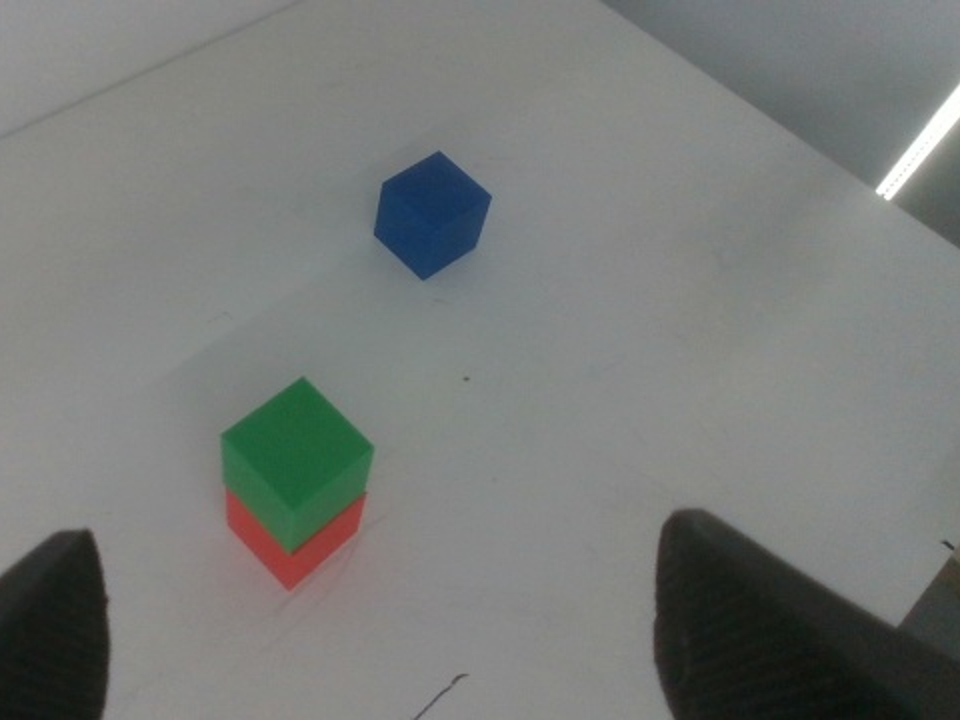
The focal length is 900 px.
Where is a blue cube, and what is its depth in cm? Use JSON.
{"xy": [431, 213], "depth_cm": 57.1}
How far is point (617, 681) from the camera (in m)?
0.460
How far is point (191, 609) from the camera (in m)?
0.466
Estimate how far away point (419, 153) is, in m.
0.679
